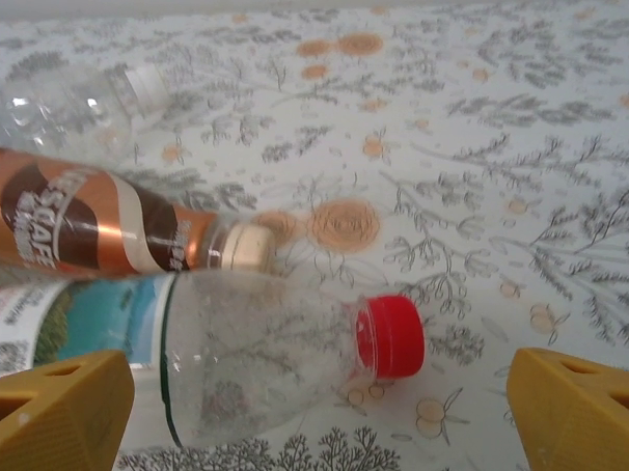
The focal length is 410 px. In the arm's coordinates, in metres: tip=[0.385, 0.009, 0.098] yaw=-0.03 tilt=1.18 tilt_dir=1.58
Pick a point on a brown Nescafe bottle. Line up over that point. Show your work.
Brown Nescafe bottle: at (69, 219)
Spot straight below the gripper: (341, 453)
Gap right in the image ≈ -0.114 m
Gap up in the image ≈ 0.083 m
Image right, in the arm's axes = (cos(yaw), sin(yaw)) = (cos(-0.03), sin(-0.03)) = (1.000, -0.030)
Image up, in the arm's axes = (-sin(yaw), cos(yaw)) = (0.030, 1.000)
Move = gap right × image right + gap up × image up = -0.114 × (1.000, -0.030) + 0.083 × (0.030, 1.000) = (-0.112, 0.086) m
Goal = tip + move = (0.385, 0.009) + (-0.112, 0.086) = (0.273, 0.095) m
Length of the move = √((-0.112)² + 0.086²) = 0.141 m
Already lined up (within 0.02 m)? 0.141 ≥ 0.02, so no
